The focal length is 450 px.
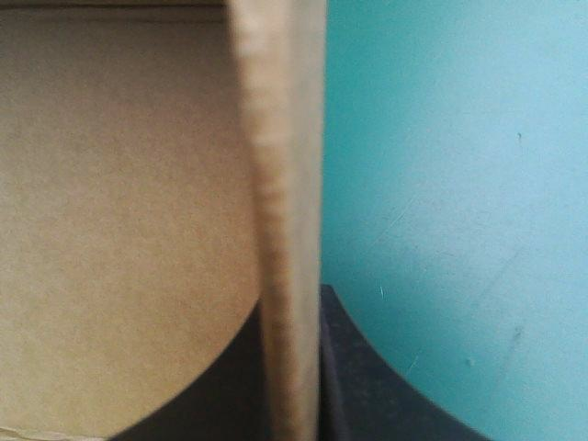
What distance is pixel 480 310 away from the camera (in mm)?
325

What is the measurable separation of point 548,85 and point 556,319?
175 mm

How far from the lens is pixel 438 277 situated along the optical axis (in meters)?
0.340

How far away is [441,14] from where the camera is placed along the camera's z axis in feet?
1.309

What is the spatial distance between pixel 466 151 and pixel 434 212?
0.183ft

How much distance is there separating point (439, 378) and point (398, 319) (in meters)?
0.047

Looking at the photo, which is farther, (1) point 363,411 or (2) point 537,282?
(2) point 537,282

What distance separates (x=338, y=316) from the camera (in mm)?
99

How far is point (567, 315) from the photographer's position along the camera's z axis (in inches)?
12.09

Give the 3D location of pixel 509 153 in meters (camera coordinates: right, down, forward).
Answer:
(0.165, -0.035, 0.349)

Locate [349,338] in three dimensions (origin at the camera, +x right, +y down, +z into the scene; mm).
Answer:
(11, 28, 92)

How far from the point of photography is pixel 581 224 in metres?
0.320

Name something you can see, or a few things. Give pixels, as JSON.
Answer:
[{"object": "box", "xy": [119, 212]}]

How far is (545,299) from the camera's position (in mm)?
314

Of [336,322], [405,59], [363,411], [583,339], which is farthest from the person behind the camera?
[405,59]

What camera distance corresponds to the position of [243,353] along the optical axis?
85mm

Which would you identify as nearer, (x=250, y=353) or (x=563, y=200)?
(x=250, y=353)

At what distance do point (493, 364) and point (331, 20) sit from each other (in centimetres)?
32.4
